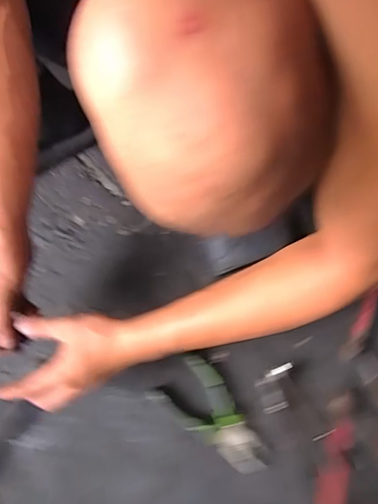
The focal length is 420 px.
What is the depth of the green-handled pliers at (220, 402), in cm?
51.5
